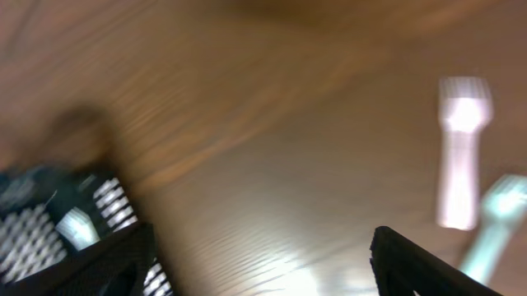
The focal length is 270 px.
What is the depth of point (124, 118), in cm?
32.3
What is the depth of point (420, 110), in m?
0.282
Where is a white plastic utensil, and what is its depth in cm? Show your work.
Pixel: (465, 102)
Opposite edges: (463, 229), (466, 77)
Size in the image = √((466 - 463)² + (229 - 77)²) = 152 px
True size ≈ 16.2 cm
Distance from the camera = focal length × true size / size in the image = 270 × 16.2 / 152 = 28.8 cm
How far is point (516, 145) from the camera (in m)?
0.273
